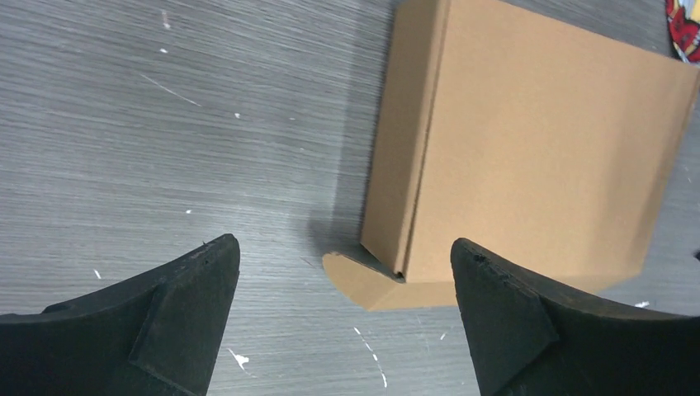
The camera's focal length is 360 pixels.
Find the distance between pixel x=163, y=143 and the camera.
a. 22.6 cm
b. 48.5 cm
a

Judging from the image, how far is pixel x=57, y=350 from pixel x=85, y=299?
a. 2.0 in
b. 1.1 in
b

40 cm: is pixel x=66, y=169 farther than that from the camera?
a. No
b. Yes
a

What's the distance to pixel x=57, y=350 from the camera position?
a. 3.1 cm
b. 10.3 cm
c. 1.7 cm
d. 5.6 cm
d

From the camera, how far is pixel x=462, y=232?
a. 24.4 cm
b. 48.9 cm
a

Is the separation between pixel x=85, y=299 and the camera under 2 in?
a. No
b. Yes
a

